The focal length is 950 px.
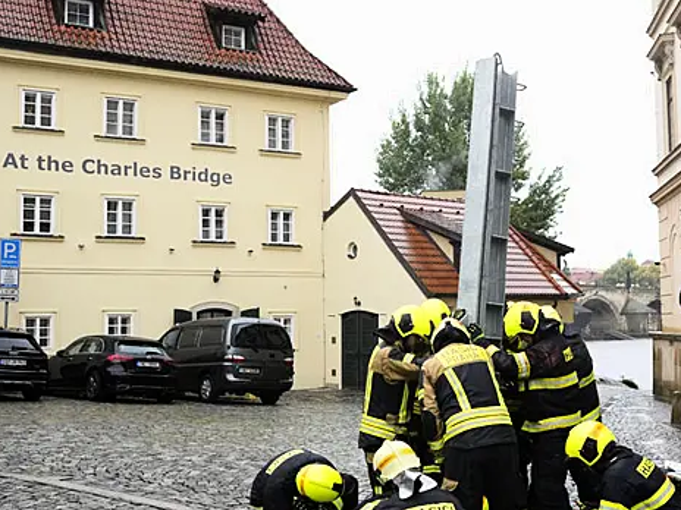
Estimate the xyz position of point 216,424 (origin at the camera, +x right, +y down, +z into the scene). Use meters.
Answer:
(-2.12, 2.90, 16.26)

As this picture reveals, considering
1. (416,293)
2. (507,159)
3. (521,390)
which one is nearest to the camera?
(521,390)

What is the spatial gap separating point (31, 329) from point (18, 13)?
878 centimetres

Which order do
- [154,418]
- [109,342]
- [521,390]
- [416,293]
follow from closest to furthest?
[521,390]
[154,418]
[109,342]
[416,293]

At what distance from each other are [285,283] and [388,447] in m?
23.5

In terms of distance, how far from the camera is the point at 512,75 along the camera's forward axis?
8.21m

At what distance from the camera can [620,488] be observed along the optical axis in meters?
5.80

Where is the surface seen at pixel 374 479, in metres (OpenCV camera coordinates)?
(0.25, 1.62, 6.78)

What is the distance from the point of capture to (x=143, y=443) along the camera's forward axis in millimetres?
13222

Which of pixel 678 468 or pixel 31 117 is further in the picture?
pixel 31 117

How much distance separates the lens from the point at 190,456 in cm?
1191

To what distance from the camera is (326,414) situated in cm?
1938

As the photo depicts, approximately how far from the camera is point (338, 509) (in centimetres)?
666

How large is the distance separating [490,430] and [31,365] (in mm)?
15586

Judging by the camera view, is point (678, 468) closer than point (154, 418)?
Yes

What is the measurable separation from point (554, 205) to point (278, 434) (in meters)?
38.6

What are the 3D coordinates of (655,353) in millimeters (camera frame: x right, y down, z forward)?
(8327, 2619, 24890)

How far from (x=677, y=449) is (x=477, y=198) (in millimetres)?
6958

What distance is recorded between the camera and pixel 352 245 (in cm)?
2812

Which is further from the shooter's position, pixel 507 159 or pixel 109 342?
pixel 109 342

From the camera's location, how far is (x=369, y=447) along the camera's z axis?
688cm

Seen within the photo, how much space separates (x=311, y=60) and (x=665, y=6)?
36.5 ft

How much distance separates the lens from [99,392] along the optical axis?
67.8 feet
